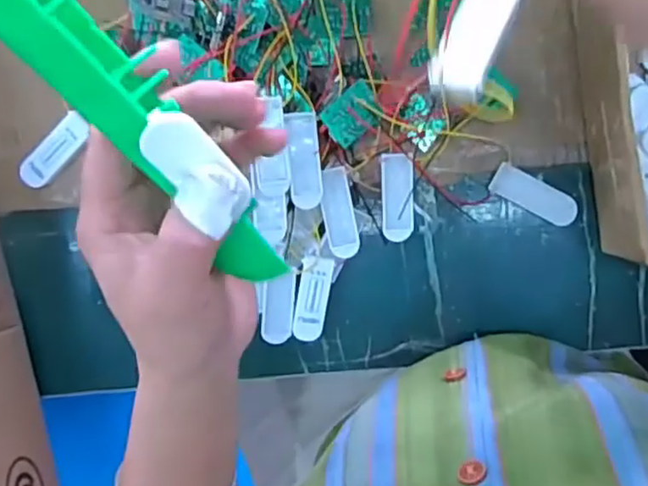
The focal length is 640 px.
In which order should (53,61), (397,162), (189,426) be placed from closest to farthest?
1. (53,61)
2. (189,426)
3. (397,162)

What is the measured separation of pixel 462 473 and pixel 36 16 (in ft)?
0.755

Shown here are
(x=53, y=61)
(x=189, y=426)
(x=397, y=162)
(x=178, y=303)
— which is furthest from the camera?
(x=397, y=162)

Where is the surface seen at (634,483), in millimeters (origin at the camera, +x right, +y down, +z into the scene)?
(115, 89, 232)

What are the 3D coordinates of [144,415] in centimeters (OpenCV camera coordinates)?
(-8.0, 7.7, 29.2)

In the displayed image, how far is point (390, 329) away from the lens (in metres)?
0.429

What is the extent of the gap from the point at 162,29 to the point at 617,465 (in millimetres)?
341

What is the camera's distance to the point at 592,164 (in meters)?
0.405

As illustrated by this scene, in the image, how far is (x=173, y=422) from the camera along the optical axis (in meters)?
0.282

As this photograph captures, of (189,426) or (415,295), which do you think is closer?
(189,426)

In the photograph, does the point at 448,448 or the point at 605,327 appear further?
the point at 605,327

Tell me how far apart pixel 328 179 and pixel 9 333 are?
233 mm

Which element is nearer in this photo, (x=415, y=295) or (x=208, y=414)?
(x=208, y=414)

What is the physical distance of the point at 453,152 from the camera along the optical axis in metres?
0.409

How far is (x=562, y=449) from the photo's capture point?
262 millimetres

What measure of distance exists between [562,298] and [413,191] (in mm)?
121

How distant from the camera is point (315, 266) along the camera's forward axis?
1.360 ft

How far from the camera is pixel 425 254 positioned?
1.385 feet

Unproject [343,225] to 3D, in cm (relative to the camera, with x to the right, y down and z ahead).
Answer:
(1.3, -1.1, 41.0)

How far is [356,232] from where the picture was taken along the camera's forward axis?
1.350 feet

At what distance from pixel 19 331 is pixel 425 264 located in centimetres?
27.7

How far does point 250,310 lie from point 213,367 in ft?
0.100

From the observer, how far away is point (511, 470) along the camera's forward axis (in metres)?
0.264
